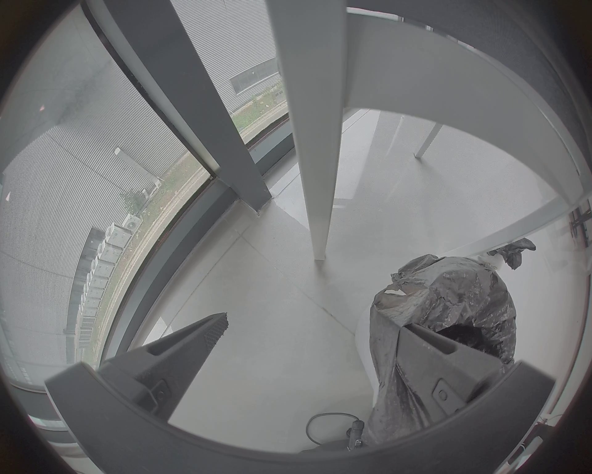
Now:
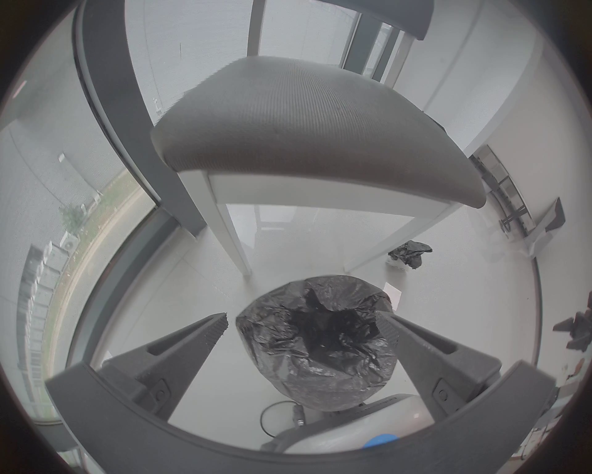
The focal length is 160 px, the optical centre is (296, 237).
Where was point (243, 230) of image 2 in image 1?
hidden
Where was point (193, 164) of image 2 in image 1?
moved
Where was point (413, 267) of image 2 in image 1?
[513, 266]
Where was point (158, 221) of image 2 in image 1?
[213, 193]
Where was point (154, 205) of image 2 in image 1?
[209, 175]
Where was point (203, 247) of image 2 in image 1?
[266, 223]
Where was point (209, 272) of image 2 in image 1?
[273, 253]
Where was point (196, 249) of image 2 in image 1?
[258, 225]
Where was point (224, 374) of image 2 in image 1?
[279, 373]
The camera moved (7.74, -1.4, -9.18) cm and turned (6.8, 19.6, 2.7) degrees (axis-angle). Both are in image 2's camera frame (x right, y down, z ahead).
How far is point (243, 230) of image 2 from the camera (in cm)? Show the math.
In image 1: hidden, so can't triangulate
Estimated depth ≈ 52.3 cm
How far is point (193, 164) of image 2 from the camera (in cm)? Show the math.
In image 1: it moved, so can't triangulate
Estimated depth ≈ 8.3 cm
